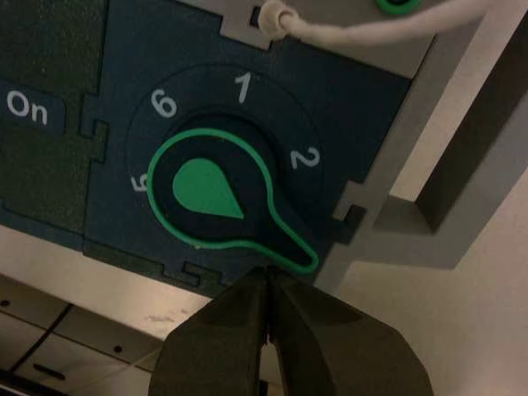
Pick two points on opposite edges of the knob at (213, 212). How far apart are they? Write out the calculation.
Actual size ≈ 4.0 cm
Endpoints: (170, 233), (277, 184)
Apparent size = sqrt((277 - 170)^2 + (233 - 184)^2) = 118 px
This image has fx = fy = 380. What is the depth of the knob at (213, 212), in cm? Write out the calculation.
Depth = focal length * actual size / apparent size = 380 * 4.0 / 118 = 12.9 cm
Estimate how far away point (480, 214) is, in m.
0.134
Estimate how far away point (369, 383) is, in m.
0.070
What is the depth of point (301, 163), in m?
0.135
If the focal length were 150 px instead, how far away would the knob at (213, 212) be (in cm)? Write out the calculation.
Depth = focal length * actual size / apparent size = 150 * 4.0 / 118 = 5.1 cm
